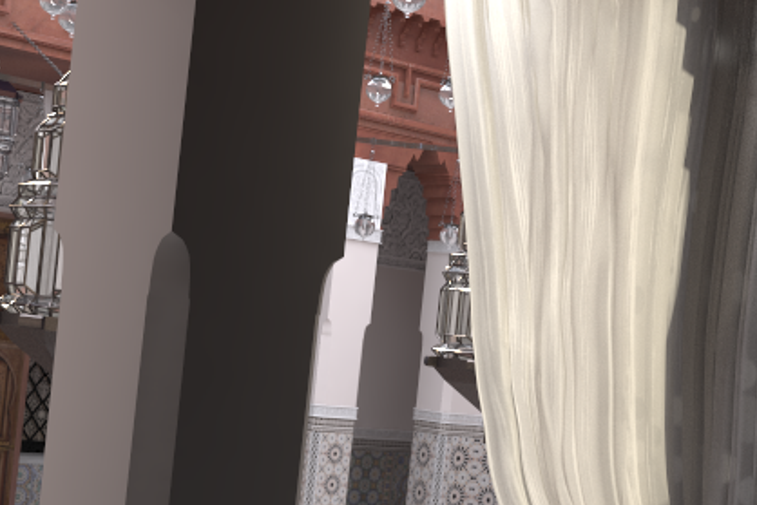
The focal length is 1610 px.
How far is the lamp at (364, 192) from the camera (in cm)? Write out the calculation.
Edge pixels: (369, 152), (362, 241)
Real size ≈ 31.9 cm
Apparent size = √((369 - 362)² + (241 - 152)²) = 89 px
Distance from the camera = focal length × real size / apparent size = 1610 × 31.9 / 89 = 577.1 cm
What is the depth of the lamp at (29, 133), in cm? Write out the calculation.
Edge pixels: (43, 85), (18, 180)
Real size ≈ 32.2 cm
Apparent size = √((43 - 18)² + (180 - 85)²) = 98 px
Distance from the camera = focal length × real size / apparent size = 1610 × 32.2 / 98 = 529.0 cm
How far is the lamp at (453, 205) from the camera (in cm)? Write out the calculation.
Edge pixels: (455, 167), (452, 254)
Real size ≈ 31.4 cm
Apparent size = √((455 - 452)² + (254 - 167)²) = 87 px
Distance from the camera = focal length × real size / apparent size = 1610 × 31.4 / 87 = 581.1 cm
